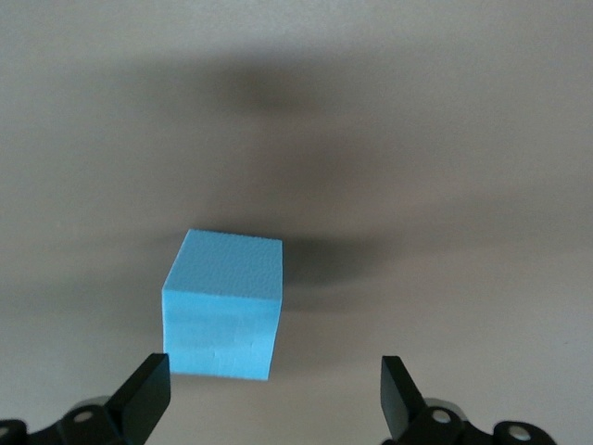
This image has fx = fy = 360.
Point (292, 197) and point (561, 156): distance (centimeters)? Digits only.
16.5
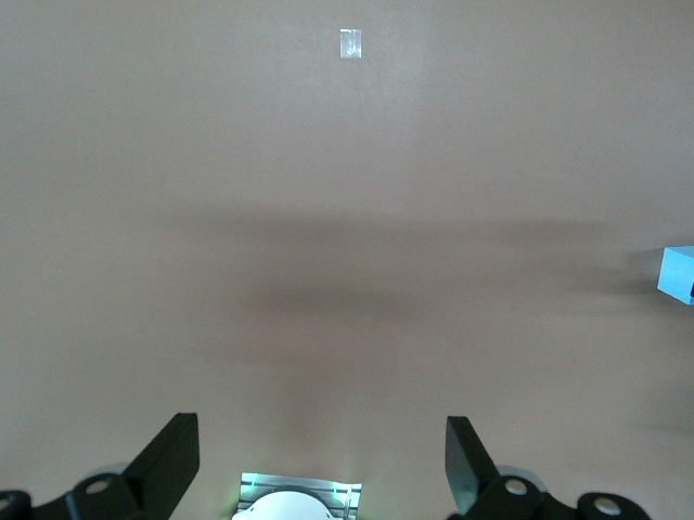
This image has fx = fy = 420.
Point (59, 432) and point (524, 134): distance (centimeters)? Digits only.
79.8
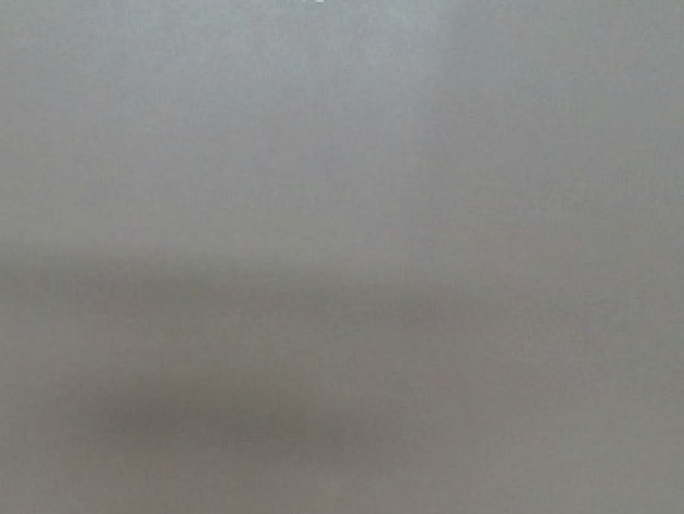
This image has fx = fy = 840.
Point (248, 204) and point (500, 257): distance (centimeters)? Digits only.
17.1
